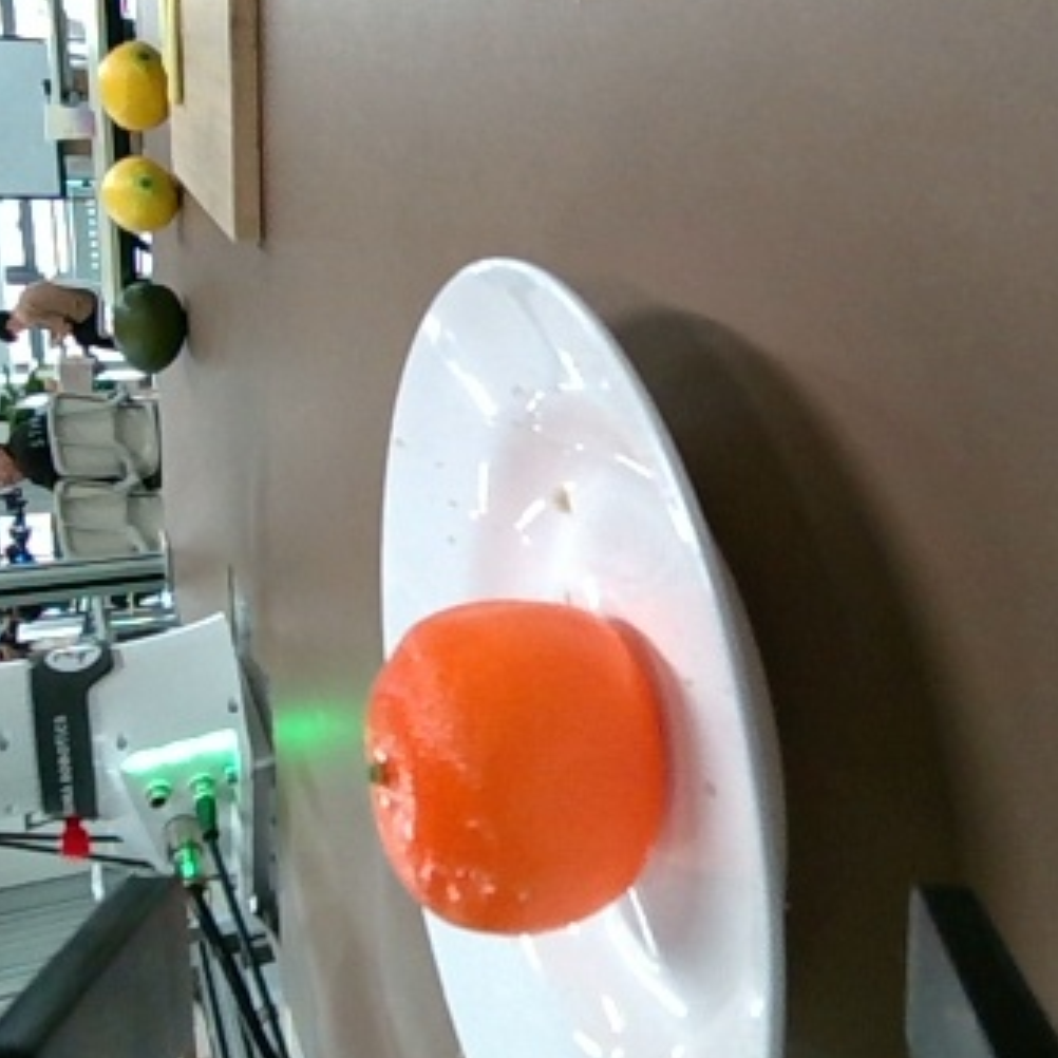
Is the width of the fruit at (517, 745) too great for fingers that open to 4 cm? (yes/no) -> yes
To reach the fruit at (517, 745), which vertical direction in the picture must the plate at (616, 1031) travel? -> up
